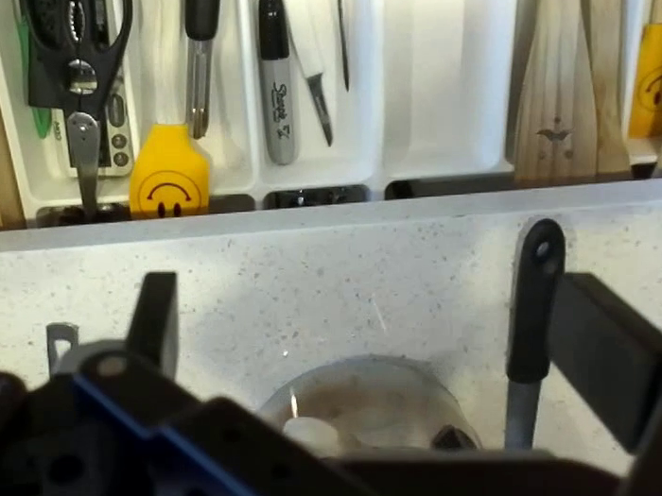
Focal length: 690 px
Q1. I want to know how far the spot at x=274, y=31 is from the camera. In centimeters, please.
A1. Approximately 52.8 cm.

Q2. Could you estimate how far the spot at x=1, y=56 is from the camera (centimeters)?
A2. Estimated at 48.4 cm.

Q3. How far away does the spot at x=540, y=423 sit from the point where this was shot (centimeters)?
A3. 52.8 cm from the camera.

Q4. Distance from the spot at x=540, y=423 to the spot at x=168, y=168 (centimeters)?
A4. Close to 33.0 cm.

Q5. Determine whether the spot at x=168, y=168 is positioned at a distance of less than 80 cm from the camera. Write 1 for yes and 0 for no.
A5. 1

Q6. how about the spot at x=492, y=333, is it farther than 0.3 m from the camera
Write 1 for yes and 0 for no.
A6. 1

